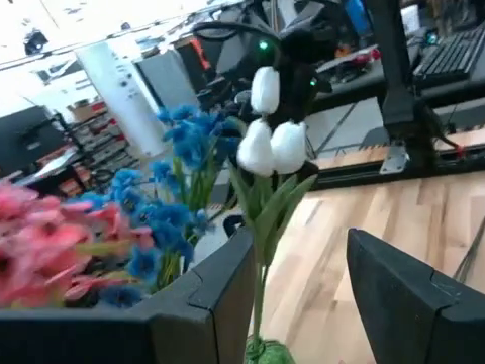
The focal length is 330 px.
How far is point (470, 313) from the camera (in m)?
0.056
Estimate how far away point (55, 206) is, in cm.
21.6
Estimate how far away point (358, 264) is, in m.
0.094
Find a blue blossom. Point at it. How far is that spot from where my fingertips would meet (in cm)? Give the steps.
Where the fingertips would meet: at (303, 242), depth ≈ 11.0 cm
Blue blossom: at (144, 264), depth ≈ 24.7 cm
Forward = object depth - fingertip depth = 24.7 - 11.0 = 13.7 cm
Right of the fingertips ≈ -10.7 cm
Down from the fingertips ≈ 4.1 cm
Total distance = sqrt(forward^2 + right^2 + down^2) = sqrt(13.7^2 + (-10.7)^2 + 4.1^2) = 17.9 cm
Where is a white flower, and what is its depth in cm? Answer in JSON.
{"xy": [288, 138], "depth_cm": 30.0}
